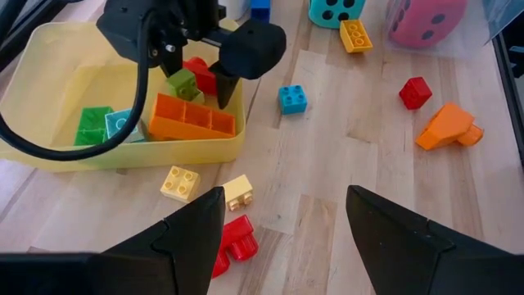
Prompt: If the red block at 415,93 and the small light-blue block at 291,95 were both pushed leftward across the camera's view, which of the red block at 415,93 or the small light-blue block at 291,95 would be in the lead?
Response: the small light-blue block

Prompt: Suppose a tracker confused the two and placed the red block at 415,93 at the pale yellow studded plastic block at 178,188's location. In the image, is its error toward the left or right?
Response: left

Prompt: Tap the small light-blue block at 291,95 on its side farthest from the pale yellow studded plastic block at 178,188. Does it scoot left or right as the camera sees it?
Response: left

